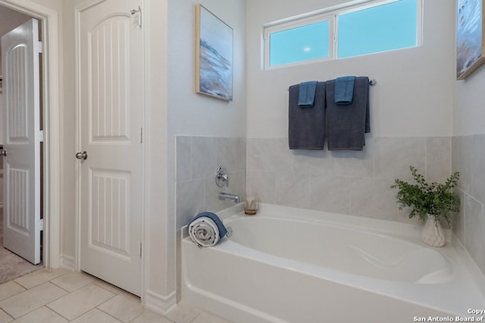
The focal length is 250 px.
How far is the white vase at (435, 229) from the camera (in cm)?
156.4
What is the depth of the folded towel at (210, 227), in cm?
158.4
